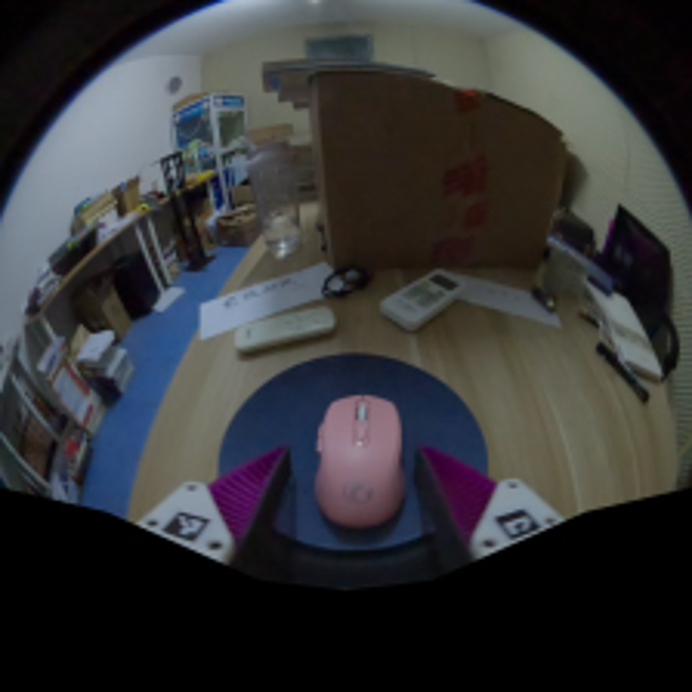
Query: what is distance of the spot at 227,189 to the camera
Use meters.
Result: Approx. 2.589m
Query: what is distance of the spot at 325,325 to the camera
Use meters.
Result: Approx. 0.306m
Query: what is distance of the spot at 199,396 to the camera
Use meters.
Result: Approx. 0.259m
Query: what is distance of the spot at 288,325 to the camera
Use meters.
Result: Approx. 0.310m
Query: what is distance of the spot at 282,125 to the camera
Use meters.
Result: Approx. 2.209m
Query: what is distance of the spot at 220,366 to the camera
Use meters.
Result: Approx. 0.289m
